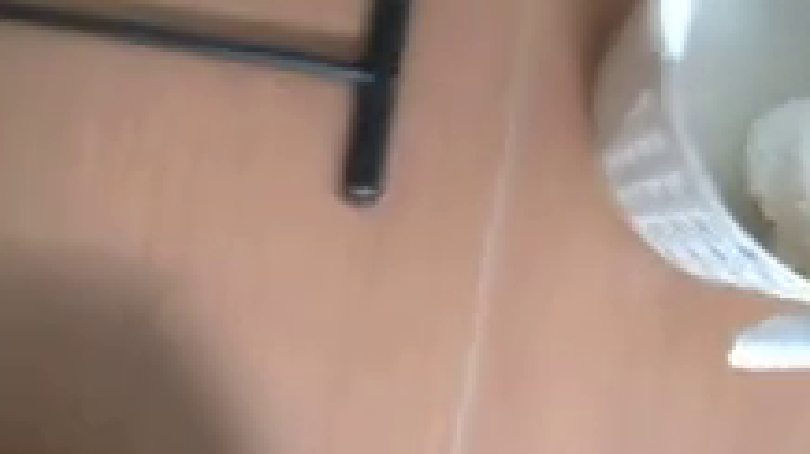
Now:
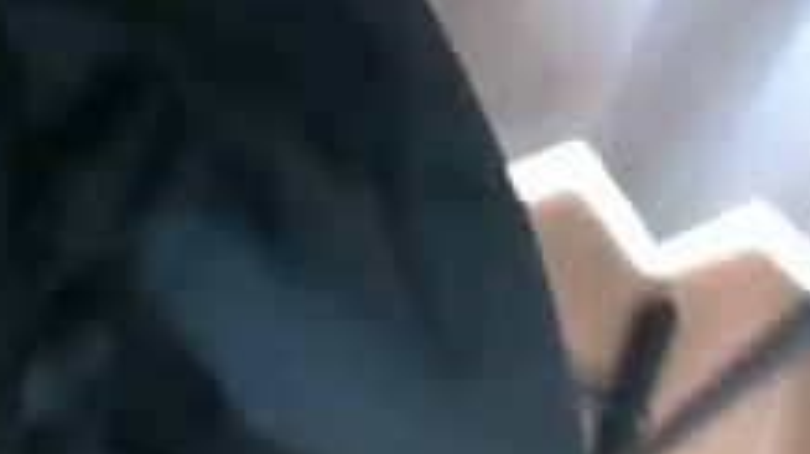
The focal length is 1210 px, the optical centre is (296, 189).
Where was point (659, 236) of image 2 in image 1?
out of view
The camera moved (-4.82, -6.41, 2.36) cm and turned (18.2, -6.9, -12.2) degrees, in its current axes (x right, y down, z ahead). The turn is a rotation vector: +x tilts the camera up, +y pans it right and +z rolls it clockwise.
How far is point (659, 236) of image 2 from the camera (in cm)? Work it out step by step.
Match in image 1: out of view, so can't triangulate
Estimated depth: about 124.5 cm
